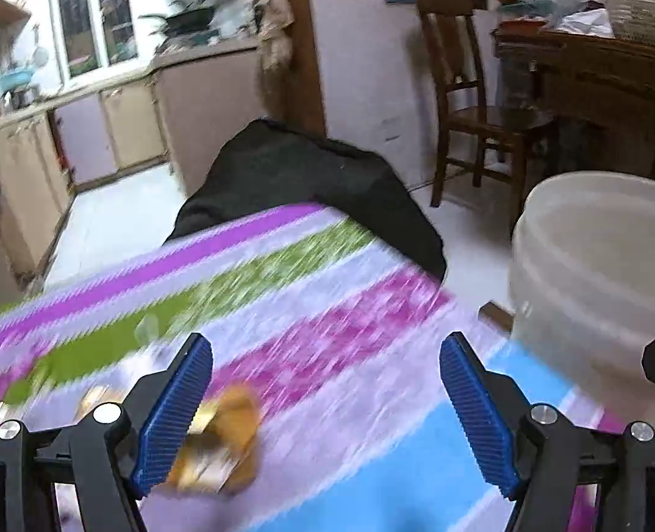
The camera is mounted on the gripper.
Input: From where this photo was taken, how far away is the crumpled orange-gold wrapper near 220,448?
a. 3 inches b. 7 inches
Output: b.
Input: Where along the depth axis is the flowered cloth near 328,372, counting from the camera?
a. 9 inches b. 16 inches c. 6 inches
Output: a.
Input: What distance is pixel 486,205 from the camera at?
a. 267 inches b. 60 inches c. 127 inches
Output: b.
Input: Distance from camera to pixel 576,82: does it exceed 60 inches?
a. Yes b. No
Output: b.
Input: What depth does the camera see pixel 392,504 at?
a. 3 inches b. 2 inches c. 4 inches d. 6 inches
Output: d.
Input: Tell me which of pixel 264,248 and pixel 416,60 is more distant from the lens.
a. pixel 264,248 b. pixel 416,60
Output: b.
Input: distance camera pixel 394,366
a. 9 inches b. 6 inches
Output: a.
